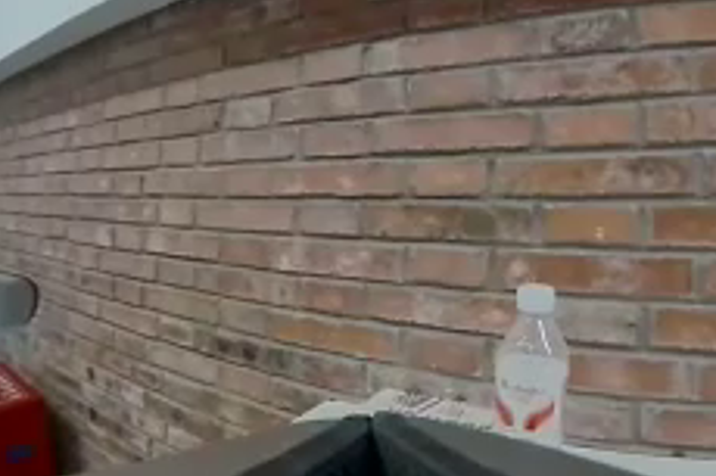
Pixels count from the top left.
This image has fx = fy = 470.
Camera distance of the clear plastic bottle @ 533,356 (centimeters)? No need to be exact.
37

